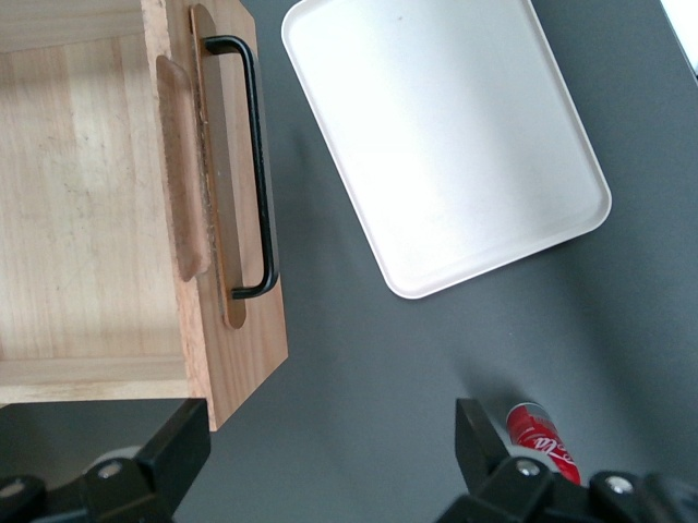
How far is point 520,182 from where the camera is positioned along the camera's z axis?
492 mm

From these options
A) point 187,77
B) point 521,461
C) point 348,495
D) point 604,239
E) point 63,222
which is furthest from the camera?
point 348,495

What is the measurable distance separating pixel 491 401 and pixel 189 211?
0.44m

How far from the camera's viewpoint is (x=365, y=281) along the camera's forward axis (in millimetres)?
538

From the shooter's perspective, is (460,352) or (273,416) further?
(273,416)

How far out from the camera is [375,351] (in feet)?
1.79

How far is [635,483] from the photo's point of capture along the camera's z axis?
0.286ft

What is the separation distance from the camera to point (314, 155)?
1.748ft

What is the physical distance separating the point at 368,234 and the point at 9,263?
36.5cm

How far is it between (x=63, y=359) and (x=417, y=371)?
38.2 centimetres

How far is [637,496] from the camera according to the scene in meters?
0.09

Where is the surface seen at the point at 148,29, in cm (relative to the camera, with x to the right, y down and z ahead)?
(-11.3, -12.8, 22.9)

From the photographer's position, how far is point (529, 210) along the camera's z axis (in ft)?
1.62

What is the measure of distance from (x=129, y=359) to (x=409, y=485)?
399 millimetres

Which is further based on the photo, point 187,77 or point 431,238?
point 431,238

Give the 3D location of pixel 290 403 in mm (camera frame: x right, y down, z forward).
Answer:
(-87, 194, 575)

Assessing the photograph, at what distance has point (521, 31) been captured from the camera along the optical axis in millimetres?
476

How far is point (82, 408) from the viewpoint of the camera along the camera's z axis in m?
0.64

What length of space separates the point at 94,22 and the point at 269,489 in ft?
1.92

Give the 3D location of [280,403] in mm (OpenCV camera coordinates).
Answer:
(-101, 195, 577)

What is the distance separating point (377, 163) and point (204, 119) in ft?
0.96

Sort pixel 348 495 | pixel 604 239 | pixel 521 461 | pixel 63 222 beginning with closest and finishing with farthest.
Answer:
pixel 521 461 < pixel 63 222 < pixel 604 239 < pixel 348 495

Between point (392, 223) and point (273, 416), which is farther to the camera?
point (273, 416)
